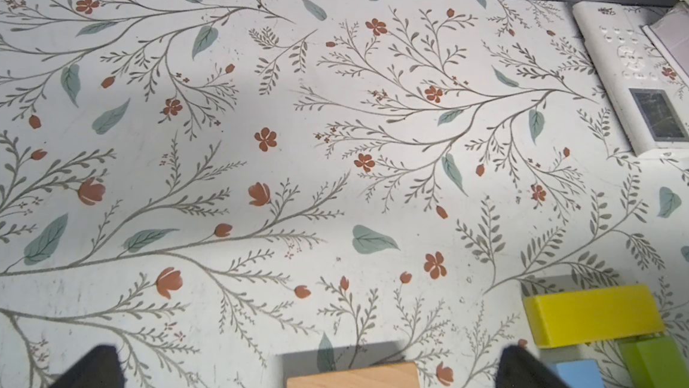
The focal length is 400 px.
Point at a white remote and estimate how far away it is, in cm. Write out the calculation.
Position in the image: (627, 61)
Edge pixels: (602, 3), (669, 157)
Span in pixels = sqrt((669 - 602)^2 + (157 - 3)^2) = 168 px
Real span ≈ 15.2 cm
Distance = focal length * real span / span in pixels = 400 * 15.2 / 168 = 36.2 cm
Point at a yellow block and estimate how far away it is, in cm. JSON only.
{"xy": [572, 318], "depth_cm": 25.9}
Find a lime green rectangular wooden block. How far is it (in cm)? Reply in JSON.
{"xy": [660, 372], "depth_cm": 25.3}
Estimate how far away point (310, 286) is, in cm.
25.3
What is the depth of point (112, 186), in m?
0.260
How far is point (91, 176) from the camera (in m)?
0.260
